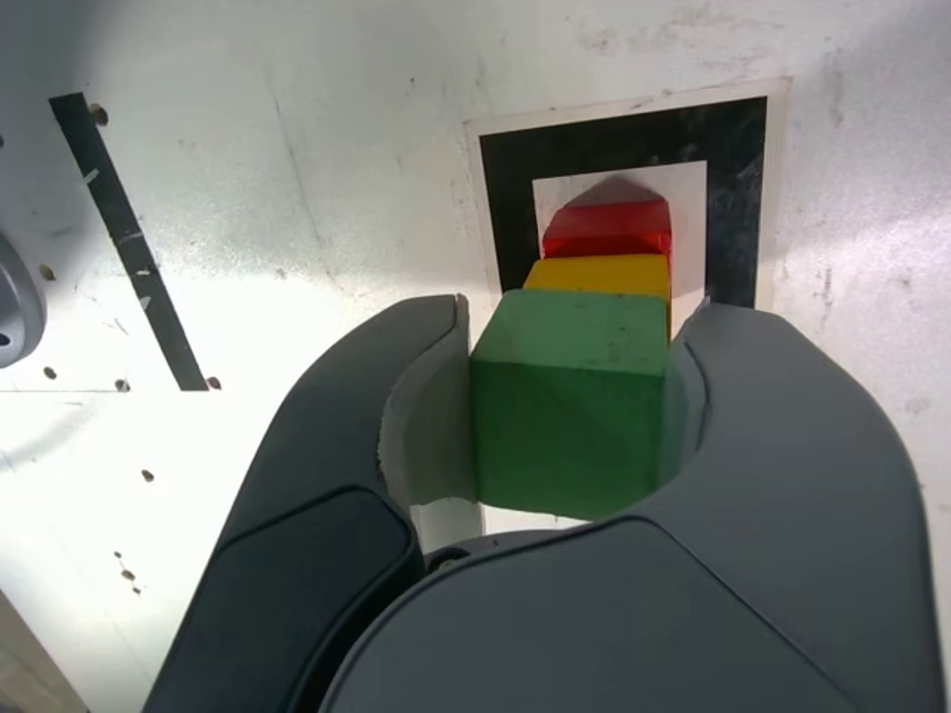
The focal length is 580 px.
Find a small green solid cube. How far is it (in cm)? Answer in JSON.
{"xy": [566, 363], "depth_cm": 10.7}
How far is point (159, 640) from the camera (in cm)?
45.8
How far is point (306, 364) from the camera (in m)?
0.29
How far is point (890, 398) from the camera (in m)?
0.22
